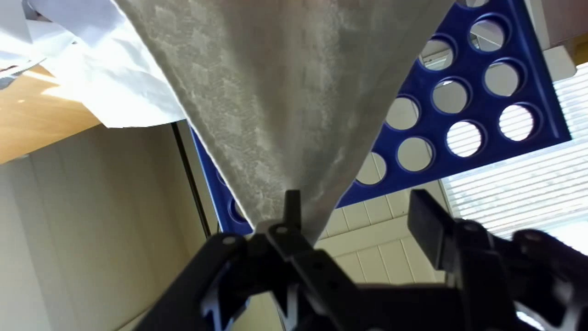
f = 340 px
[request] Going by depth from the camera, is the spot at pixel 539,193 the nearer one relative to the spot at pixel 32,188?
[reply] no
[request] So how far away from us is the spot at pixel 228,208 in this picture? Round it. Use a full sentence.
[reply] The z-distance from the camera to the spot at pixel 228,208 is 26 cm.
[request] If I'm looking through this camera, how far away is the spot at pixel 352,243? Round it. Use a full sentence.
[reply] The photo places the spot at pixel 352,243 at a depth of 192 cm.
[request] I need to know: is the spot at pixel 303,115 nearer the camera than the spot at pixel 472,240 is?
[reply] no
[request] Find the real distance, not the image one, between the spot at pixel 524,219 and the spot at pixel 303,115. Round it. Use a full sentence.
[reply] The spot at pixel 524,219 and the spot at pixel 303,115 sit about 202 cm from each other.
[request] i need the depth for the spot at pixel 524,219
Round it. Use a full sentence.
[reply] The range from the camera to the spot at pixel 524,219 is 176 cm.
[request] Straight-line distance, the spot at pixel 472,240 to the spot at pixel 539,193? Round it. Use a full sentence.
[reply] The straight-line distance between the spot at pixel 472,240 and the spot at pixel 539,193 is 202 cm.
